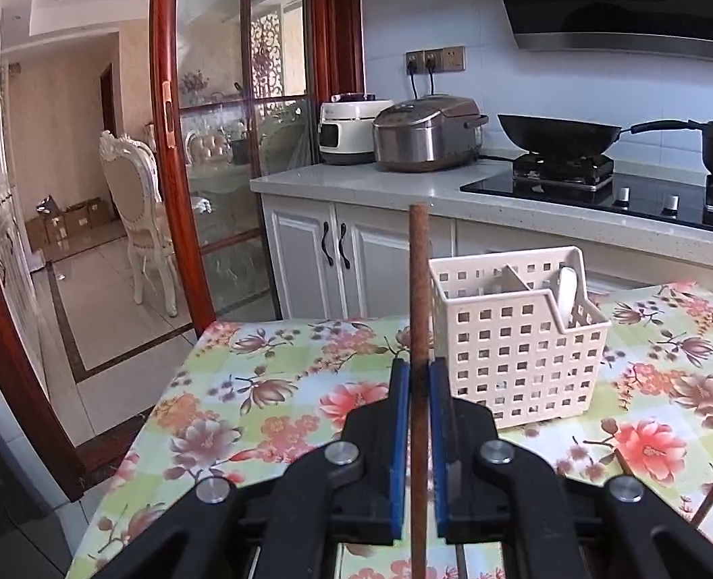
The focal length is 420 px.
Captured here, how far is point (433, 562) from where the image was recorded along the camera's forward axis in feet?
0.818

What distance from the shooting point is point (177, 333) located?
7.114 feet

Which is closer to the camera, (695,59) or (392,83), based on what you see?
(695,59)

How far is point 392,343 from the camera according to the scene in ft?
1.720

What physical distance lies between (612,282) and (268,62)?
1447 mm

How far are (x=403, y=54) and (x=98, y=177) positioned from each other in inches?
205.23

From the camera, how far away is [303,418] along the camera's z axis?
0.416 metres

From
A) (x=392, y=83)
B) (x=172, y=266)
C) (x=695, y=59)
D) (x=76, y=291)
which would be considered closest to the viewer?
(x=695, y=59)

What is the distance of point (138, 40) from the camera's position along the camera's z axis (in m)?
3.804

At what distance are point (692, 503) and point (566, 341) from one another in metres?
0.189

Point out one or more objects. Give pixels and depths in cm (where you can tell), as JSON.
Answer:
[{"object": "reddish-brown chopstick", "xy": [420, 299]}, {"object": "wok", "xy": [560, 137], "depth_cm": 78.6}, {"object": "flowered tablecloth", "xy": [260, 400], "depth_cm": 44.7}, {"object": "rice cooker", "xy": [427, 133], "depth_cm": 108.8}, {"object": "white basket", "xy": [523, 353], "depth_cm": 31.7}]

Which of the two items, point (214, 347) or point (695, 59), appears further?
point (695, 59)

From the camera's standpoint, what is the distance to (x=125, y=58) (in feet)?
12.480

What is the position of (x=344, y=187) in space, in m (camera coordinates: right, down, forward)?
(-0.034, -0.260, 1.055)

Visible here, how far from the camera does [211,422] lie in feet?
1.373

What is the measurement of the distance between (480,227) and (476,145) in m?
0.490

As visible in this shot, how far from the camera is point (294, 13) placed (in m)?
1.442

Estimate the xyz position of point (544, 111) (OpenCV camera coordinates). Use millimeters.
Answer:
(581, -565, 1134)
